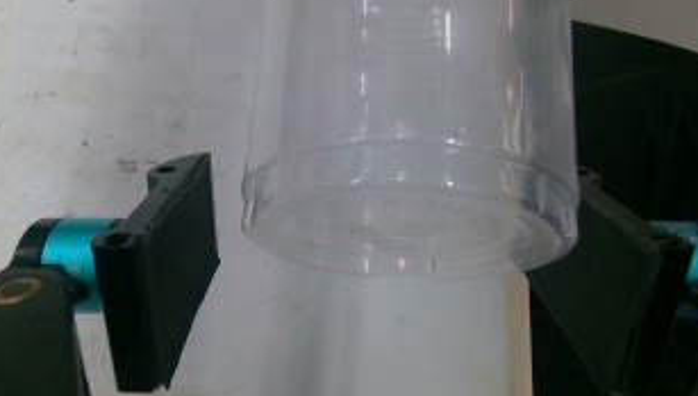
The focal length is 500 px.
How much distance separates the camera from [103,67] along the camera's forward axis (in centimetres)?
21.1

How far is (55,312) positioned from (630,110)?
0.387 m

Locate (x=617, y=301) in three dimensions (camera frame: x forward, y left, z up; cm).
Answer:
(8.1, -4.3, -1.6)

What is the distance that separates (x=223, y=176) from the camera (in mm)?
209

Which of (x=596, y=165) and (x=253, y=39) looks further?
(x=596, y=165)

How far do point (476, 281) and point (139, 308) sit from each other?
0.543 ft

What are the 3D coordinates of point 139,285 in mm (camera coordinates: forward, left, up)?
(72, 31, -13)

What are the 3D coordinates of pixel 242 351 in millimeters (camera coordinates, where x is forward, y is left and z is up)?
(196, 43, -61)

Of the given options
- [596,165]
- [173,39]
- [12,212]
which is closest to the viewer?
[12,212]

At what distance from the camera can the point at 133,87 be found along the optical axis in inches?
8.29

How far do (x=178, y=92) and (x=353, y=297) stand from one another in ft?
0.384

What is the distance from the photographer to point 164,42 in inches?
8.54

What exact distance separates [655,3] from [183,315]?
107.5 cm

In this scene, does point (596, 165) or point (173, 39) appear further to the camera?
point (596, 165)

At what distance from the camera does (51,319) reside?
5.9cm

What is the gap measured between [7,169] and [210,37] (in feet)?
0.337

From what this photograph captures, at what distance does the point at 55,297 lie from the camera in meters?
0.063

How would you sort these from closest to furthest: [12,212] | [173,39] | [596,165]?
[12,212], [173,39], [596,165]

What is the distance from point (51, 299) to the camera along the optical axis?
0.062 m

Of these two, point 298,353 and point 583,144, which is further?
point 583,144

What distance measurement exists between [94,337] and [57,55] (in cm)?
12.3

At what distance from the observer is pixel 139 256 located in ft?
0.233

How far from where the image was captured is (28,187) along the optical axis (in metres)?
0.197
